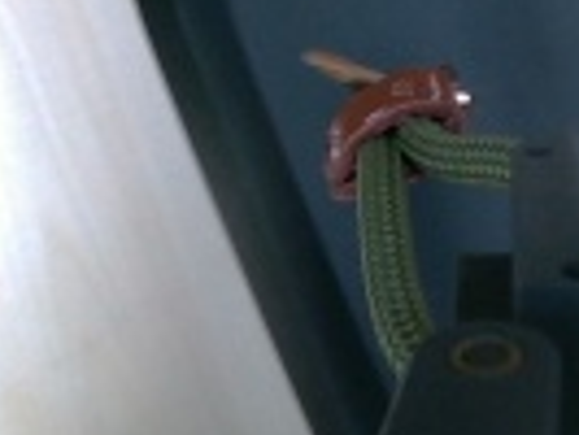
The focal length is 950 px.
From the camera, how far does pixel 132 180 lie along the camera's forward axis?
328 millimetres

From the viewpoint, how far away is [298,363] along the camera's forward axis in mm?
318

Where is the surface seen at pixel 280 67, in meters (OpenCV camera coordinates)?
(-0.002, -0.048, 0.311)

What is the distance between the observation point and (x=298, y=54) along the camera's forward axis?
30.9 cm

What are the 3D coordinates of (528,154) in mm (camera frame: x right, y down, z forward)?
(28, -7, 107)

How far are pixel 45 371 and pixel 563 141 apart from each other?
264 mm

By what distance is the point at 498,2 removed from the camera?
291mm

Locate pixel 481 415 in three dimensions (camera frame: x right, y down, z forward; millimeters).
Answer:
(13, 14, 64)

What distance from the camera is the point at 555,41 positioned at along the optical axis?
11.31 inches

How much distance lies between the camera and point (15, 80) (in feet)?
1.10

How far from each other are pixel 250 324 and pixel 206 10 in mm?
102

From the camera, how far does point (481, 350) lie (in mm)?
73

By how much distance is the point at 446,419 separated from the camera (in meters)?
0.07

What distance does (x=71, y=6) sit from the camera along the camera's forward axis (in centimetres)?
32.7
